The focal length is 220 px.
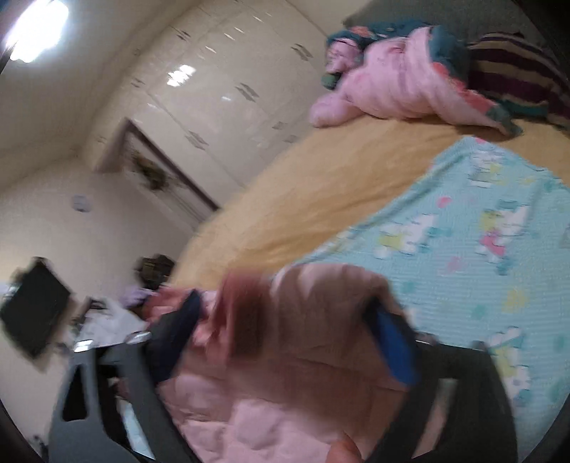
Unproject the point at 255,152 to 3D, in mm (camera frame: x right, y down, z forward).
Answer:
(-317, -942, 2392)

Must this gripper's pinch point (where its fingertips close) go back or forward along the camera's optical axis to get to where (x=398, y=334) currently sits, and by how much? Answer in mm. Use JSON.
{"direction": "back", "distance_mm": 60}

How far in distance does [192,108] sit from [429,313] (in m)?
2.669

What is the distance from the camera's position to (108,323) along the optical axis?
46.84 inches

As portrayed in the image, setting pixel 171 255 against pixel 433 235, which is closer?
pixel 433 235

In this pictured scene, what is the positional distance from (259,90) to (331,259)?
2.330 meters

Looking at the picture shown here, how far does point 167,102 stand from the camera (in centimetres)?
194.2

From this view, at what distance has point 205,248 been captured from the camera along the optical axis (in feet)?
3.906

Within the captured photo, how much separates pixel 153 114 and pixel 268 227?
238.2 centimetres

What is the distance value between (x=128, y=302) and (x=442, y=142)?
2.233 meters

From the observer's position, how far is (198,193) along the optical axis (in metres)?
2.656

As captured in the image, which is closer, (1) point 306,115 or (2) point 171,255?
(1) point 306,115

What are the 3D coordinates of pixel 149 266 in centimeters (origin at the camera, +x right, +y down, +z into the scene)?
(-145.7, 34.6, 204.8)

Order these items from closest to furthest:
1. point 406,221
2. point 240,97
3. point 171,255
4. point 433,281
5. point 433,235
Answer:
point 433,281 → point 433,235 → point 406,221 → point 240,97 → point 171,255

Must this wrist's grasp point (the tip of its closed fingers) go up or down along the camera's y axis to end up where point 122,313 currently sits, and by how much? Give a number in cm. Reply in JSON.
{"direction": "down", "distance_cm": 61.5}

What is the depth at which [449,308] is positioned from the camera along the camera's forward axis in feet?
0.660

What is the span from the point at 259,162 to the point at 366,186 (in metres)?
2.123

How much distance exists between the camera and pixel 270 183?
3.833 feet

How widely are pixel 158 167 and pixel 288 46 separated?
2236mm

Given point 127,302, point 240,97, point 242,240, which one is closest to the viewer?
point 242,240

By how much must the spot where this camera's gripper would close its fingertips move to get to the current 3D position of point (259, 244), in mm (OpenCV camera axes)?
(-78, -5, 581)

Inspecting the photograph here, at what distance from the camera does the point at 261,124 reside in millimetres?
2238

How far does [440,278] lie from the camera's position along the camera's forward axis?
0.237 meters

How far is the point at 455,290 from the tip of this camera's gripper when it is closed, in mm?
236

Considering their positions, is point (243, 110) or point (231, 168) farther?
point (231, 168)

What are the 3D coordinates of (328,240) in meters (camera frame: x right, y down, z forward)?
(0.099, 0.013, 0.467)

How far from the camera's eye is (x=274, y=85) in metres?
2.019
